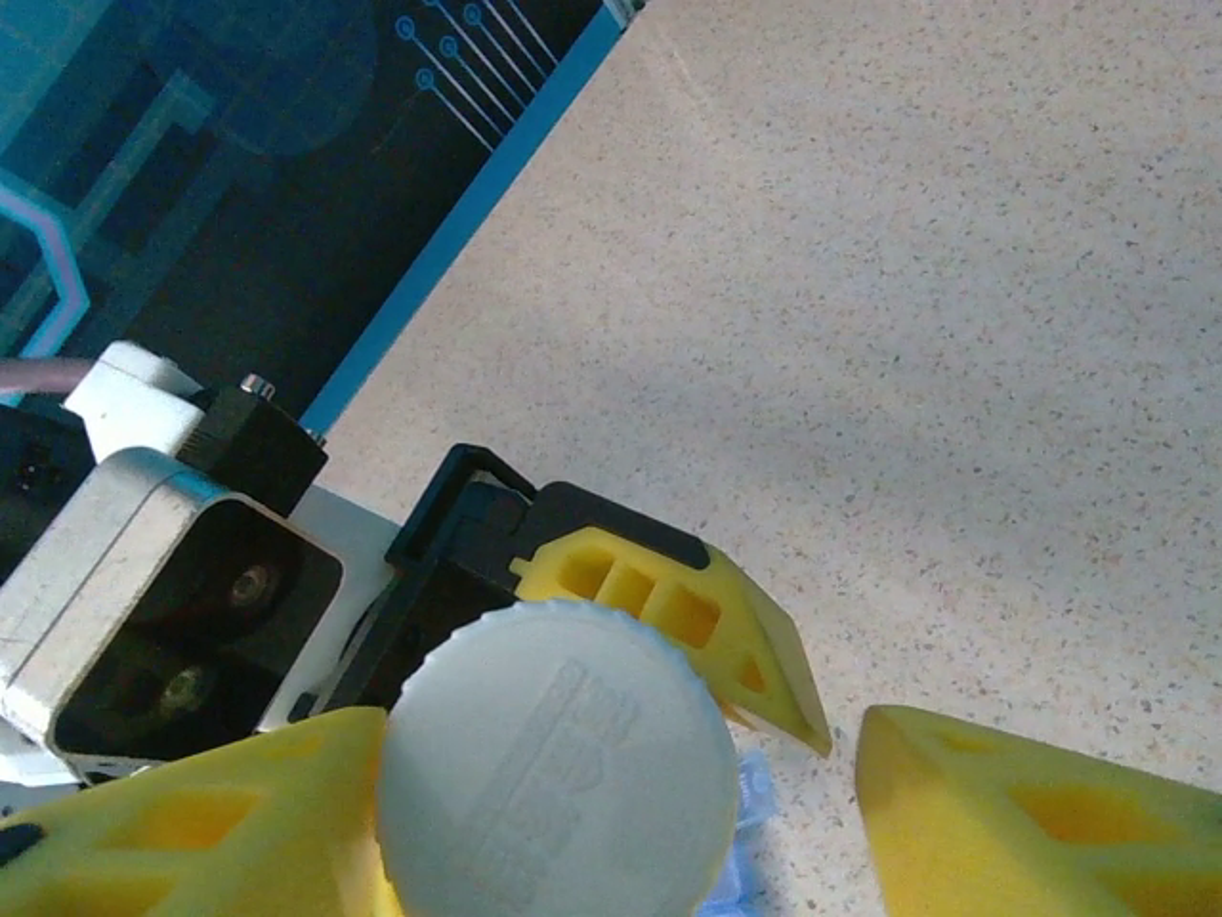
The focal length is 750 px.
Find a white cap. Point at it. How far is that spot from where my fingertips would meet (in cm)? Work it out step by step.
Where the fingertips would meet: at (624, 744), depth ≈ 9.3 cm
White cap: at (558, 782), depth ≈ 8.1 cm
Ahead = object depth - fingertip depth = 8.1 - 9.3 = -1.2 cm
Right of the fingertips ≈ -0.7 cm
Down from the fingertips ≈ 0.0 cm
Straight-line distance = √(ahead² + right² + down²) = √((-1.2)² + (-0.7)² + 0.0²) = 1.4 cm
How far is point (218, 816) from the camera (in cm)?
7.1
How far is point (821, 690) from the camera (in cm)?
36.3
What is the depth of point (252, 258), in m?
0.661
